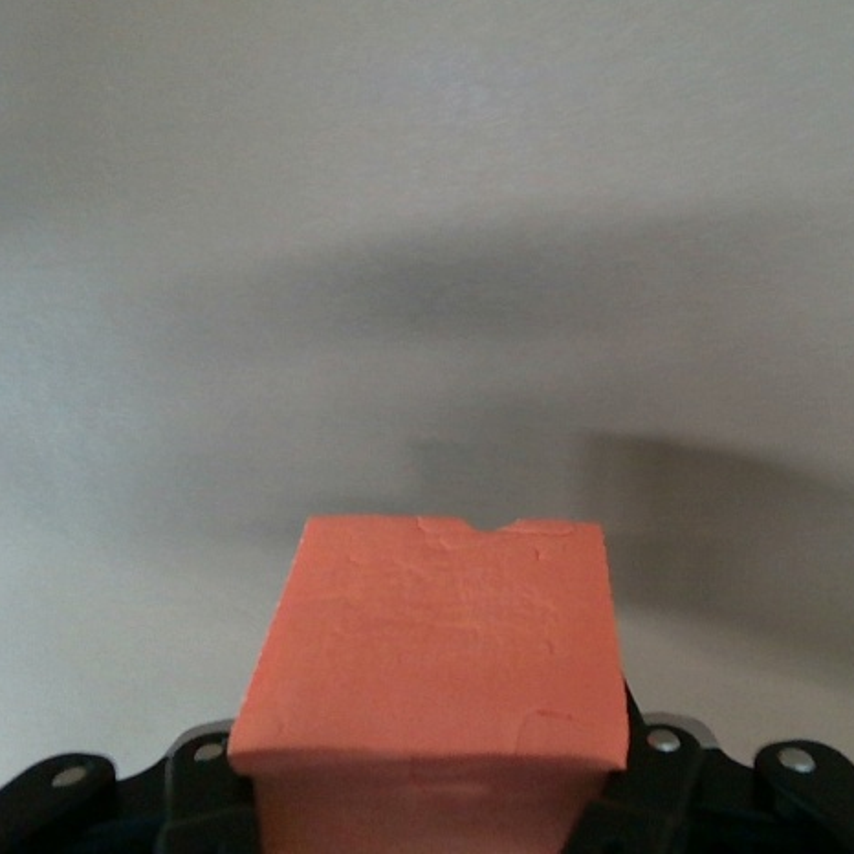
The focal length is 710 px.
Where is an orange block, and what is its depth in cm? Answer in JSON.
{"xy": [433, 702], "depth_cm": 10.9}
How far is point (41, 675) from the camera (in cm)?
42.7
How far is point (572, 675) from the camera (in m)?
0.115
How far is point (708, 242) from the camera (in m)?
0.182
